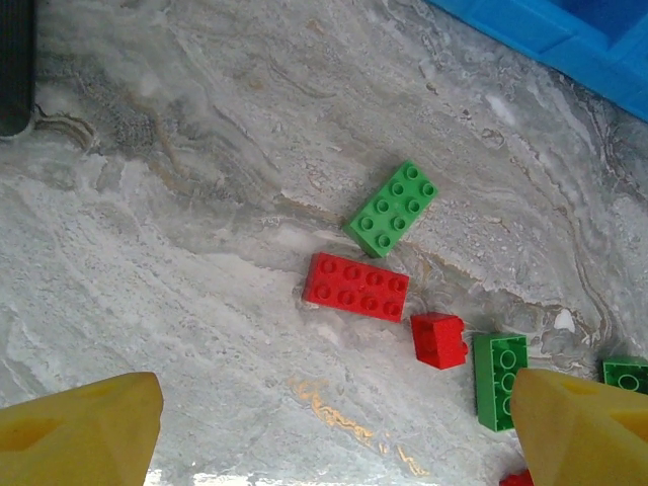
Input: How far into the scene is the red brick near (356,287), counting from the camera (centimetres)? No need to be exact. Spell it out.
Output: twenty-five centimetres
Input: Measure how far the green brick near (393,208) is from the gripper's fingertips. I need it in centimetres. No need to be exact. Spell it out.
Output: nineteen centimetres
